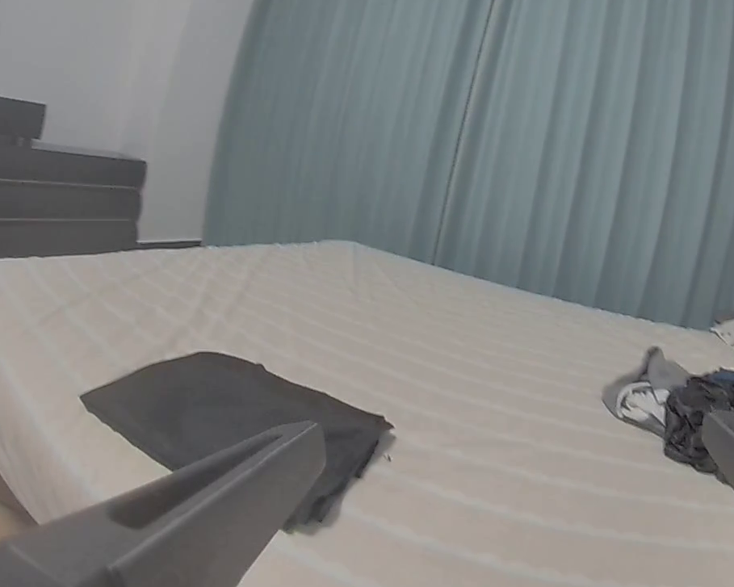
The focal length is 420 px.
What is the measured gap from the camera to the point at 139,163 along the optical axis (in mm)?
2276

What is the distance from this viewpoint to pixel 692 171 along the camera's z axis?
1.32m

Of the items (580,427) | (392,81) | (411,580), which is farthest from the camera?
(392,81)

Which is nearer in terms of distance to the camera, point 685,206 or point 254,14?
point 685,206

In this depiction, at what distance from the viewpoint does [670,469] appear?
0.47 metres

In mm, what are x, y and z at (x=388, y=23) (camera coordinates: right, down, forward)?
(43, -1373, 1919)

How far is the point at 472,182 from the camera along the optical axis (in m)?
1.83

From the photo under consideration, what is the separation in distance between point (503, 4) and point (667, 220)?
127.7 cm

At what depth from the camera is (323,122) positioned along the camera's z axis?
7.202 ft

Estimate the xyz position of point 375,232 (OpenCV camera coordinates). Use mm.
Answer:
(40, -303, 2127)

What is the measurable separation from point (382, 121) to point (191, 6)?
134.6 centimetres

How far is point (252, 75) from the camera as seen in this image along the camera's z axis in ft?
7.95

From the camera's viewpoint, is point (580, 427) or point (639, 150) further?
point (639, 150)

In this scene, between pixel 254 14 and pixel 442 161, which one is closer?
pixel 442 161

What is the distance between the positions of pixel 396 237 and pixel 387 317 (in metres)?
1.14

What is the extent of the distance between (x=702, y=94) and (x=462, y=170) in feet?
3.76

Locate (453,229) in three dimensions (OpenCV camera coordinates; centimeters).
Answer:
(39.5, -29.1, 191.5)

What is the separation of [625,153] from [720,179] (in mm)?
437

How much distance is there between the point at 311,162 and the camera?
2.27 m

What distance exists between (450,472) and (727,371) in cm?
61.1

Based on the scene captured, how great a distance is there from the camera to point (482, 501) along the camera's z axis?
1.423ft

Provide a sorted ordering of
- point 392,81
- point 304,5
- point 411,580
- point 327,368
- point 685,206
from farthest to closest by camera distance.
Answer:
point 304,5, point 392,81, point 685,206, point 327,368, point 411,580

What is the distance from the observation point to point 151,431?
17.88 inches
